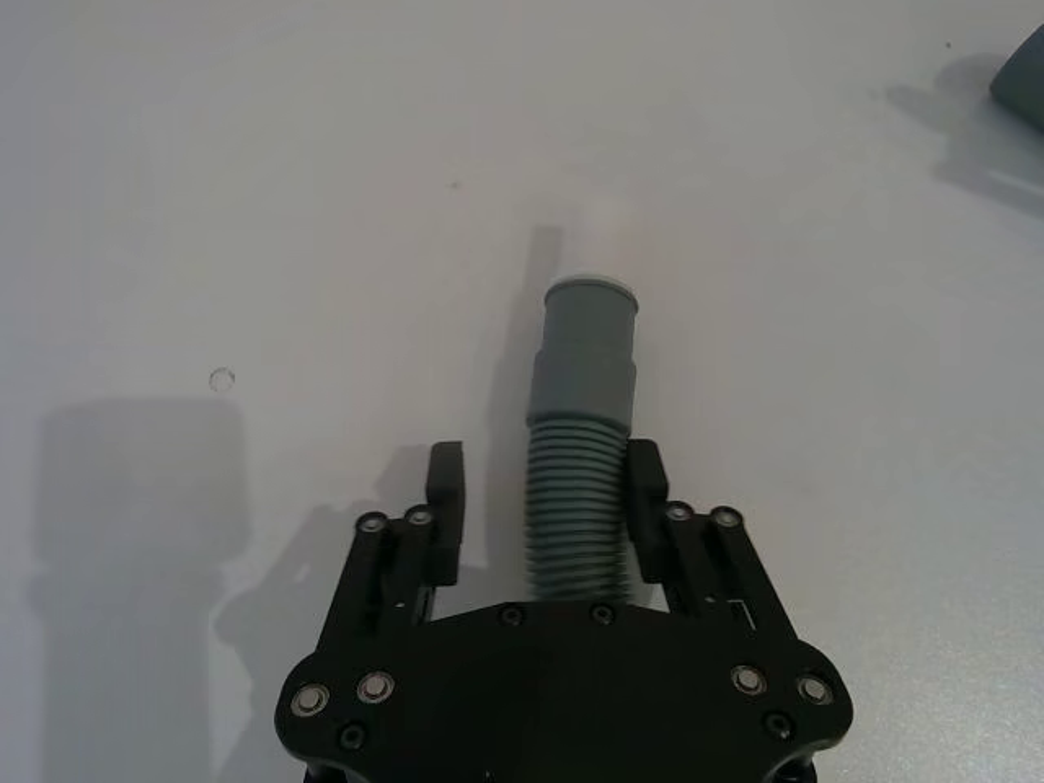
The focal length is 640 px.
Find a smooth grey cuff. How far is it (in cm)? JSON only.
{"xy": [588, 335], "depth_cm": 16.6}
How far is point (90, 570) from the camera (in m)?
0.151
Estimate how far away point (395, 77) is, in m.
0.207
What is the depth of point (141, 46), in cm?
20.7
